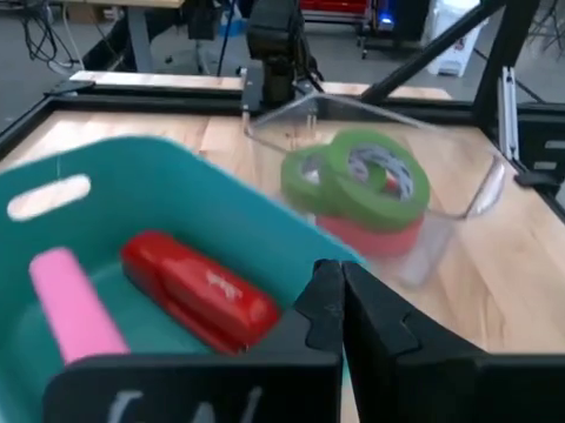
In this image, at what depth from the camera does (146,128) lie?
608 millimetres

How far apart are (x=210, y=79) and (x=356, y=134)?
18.61 inches

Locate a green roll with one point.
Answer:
(364, 176)

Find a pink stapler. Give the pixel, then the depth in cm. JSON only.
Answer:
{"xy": [77, 308], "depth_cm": 24.8}

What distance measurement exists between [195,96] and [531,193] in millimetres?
556

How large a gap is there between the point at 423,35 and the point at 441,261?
13.431 feet

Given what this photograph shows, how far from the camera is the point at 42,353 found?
11.84 inches

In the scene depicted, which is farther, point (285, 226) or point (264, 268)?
point (264, 268)

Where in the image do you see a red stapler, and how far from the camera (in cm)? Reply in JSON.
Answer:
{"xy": [199, 291], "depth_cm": 28.4}

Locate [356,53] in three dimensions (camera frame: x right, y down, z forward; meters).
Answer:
(0.755, -1.613, 3.844)

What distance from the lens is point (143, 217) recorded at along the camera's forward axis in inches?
14.38

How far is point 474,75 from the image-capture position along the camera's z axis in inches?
136.51

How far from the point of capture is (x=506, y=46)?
579 mm

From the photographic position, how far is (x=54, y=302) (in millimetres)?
249

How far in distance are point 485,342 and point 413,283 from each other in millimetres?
81

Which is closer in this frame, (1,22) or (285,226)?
(285,226)

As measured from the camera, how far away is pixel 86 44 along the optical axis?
2.724m

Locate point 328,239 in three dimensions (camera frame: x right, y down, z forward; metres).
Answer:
(0.030, 0.018, 0.242)

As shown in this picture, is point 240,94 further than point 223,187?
Yes

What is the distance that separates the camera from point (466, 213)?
0.299m
